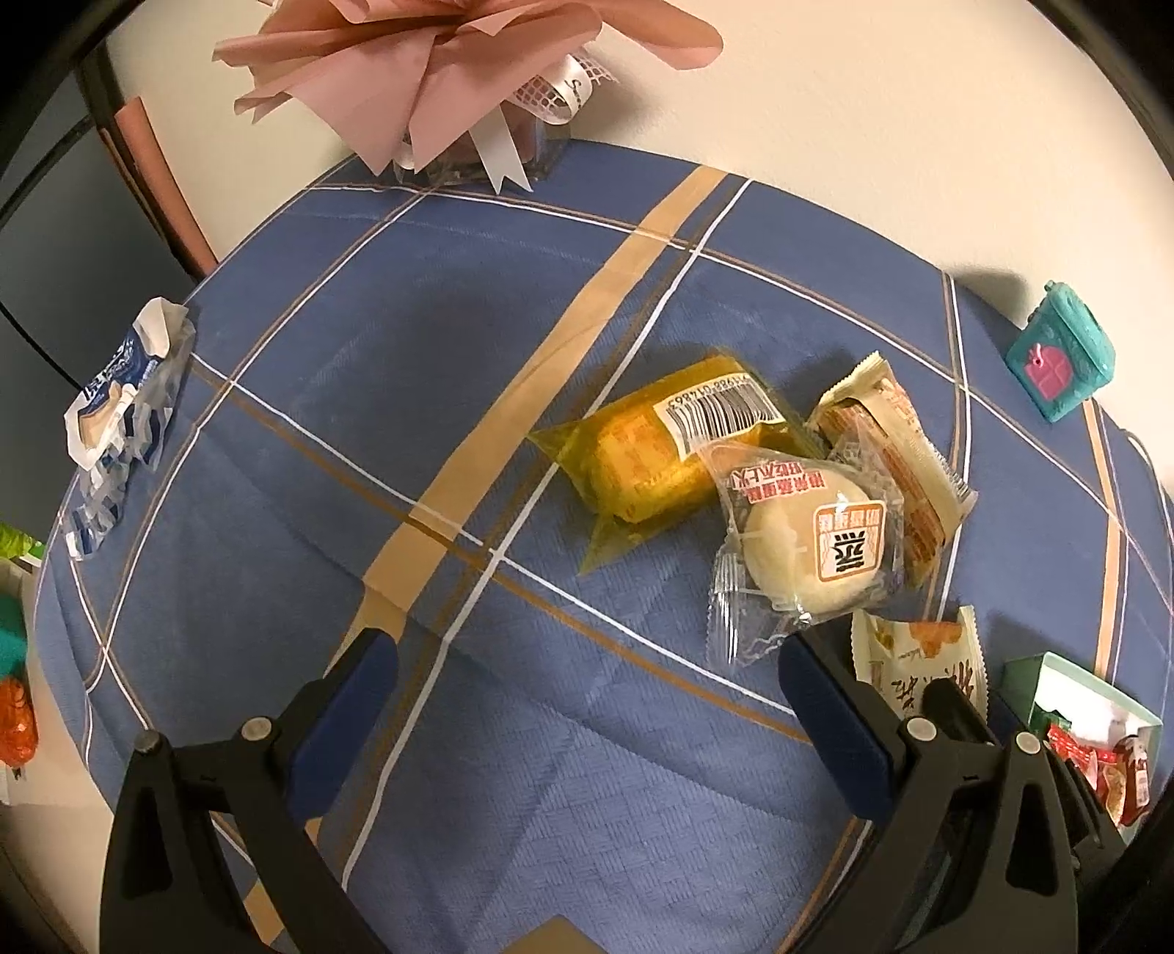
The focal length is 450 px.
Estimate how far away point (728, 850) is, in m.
0.13
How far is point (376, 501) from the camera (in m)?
0.19
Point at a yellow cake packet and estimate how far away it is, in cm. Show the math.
Pixel: (629, 459)
Opposite edges: (648, 385), (699, 505)
Apparent span = √((699 − 648)² + (505 − 385)²) = 130 px
True span ≈ 4.8 cm
Depth = focal length × true span / apparent span = 450 × 4.8 / 130 = 16.6 cm
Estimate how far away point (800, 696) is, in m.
0.09
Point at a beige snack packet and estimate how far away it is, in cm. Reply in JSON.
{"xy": [870, 402], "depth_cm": 16.9}
